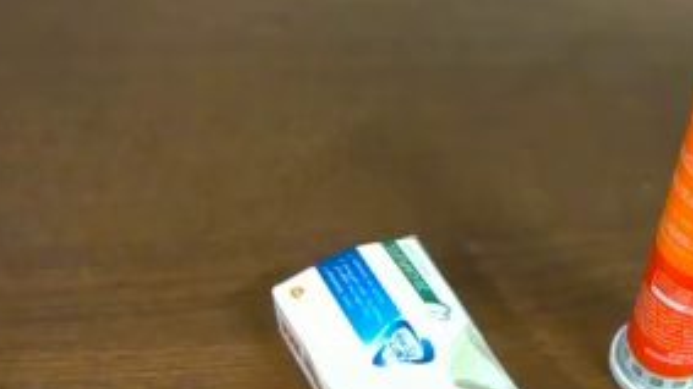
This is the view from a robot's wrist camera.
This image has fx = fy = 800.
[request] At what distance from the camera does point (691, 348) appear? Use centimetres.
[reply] About 21.8 centimetres.
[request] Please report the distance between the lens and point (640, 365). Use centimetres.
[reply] Approximately 23.5 centimetres.
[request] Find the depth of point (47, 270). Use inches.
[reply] Somewhere near 12.0 inches.
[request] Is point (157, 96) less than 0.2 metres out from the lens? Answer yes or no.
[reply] No
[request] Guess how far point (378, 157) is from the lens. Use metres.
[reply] The camera is 0.333 metres from point (378, 157).
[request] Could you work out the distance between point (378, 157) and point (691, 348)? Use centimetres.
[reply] About 15.6 centimetres, straight-line.
